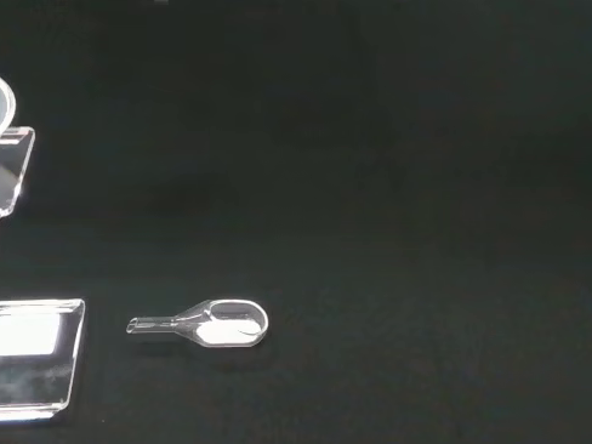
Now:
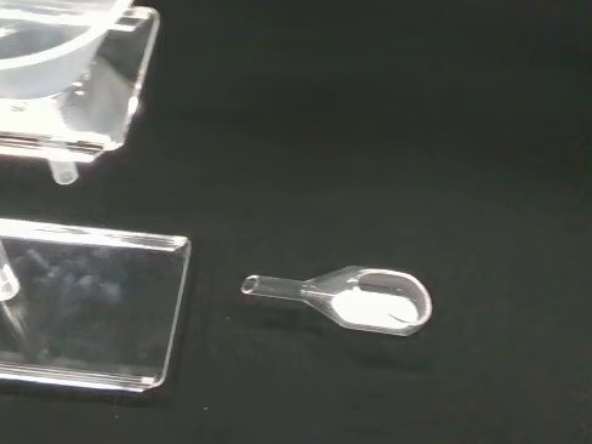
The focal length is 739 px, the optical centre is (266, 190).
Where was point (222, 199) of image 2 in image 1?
[109, 268]
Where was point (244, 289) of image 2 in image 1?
[128, 329]
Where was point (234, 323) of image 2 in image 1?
[122, 356]
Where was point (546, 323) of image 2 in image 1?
[355, 325]
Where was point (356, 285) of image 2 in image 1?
[211, 314]
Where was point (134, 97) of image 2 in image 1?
[18, 184]
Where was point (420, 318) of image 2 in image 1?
[261, 330]
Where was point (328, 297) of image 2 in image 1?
[193, 327]
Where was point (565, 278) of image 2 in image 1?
[368, 292]
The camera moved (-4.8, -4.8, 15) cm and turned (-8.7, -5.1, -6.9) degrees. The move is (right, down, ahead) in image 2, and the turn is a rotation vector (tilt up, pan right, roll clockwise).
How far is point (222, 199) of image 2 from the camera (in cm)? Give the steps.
In image 1: (109, 268)
Lens distortion: small
With the camera's turn undone = (109, 268) rotated by (8.7, 5.1, 6.9) degrees = (176, 140)
Disparity in y = 140 - 199 = -59 px
Pixels from centre = 140 - 190 = -50 px
Depth = (focal length × move down - pixels from centre × move ahead) / disparity = (739 × (-4.8) - (-50) × 15) / (-59) = (-3547.2 - (-750)) / (-59) = -2797.2 / (-59) = 47.4 cm
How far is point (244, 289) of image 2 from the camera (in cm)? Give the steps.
In image 1: (128, 329)
Lens distortion: small
With the camera's turn undone = (128, 329) rotated by (8.7, 5.1, 6.9) degrees = (188, 201)
Disparity in y = 201 - 289 = -88 px
Pixels from centre = 201 - 190 = 11 px
Depth = (focal length × move down - pixels from centre × move ahead) / disparity = (739 × (-4.8) - 11 × 15) / (-88) = (-3547.2 - 165) / (-88) = -3712.2 / (-88) = 42.2 cm
